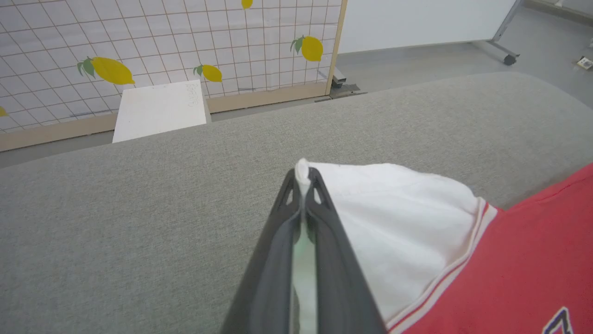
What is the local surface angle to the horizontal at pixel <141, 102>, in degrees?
around 4°
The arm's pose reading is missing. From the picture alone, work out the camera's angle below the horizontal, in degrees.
around 49°
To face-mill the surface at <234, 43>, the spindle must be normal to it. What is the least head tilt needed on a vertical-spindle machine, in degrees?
around 86°
